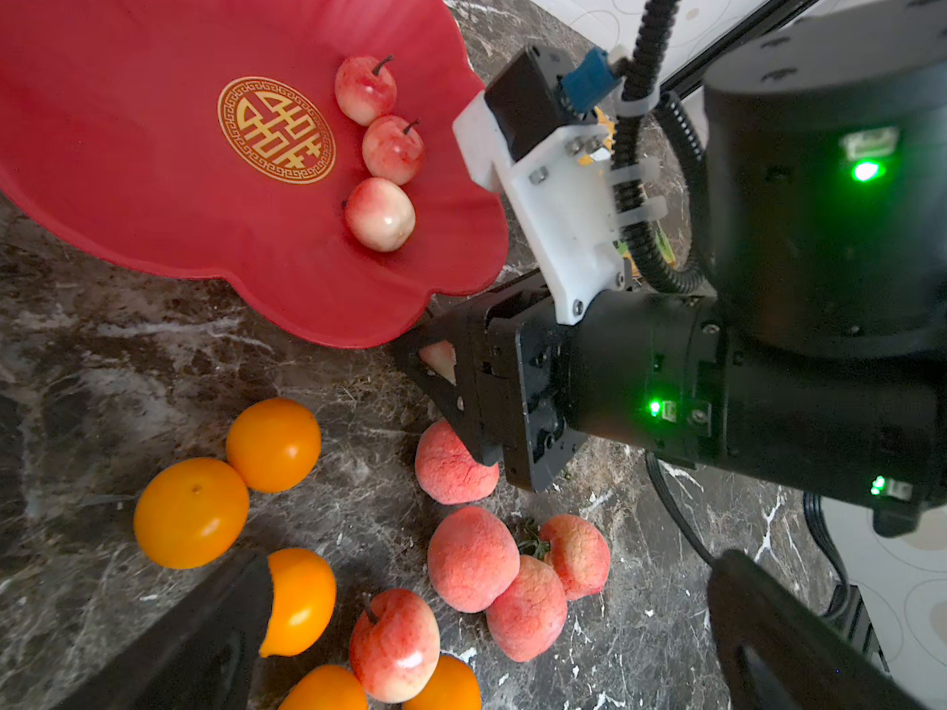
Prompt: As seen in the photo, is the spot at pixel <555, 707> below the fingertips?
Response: yes

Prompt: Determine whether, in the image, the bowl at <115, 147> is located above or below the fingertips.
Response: above

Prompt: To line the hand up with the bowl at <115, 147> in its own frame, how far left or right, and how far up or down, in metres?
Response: 0.146 metres to the left, 0.064 metres up

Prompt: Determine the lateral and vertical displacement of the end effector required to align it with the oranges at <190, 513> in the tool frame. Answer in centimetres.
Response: 9.5 centimetres to the left, 2.9 centimetres down

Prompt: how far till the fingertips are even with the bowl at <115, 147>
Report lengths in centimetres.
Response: 12.5 centimetres

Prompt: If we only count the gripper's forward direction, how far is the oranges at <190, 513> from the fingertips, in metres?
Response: 0.040 metres

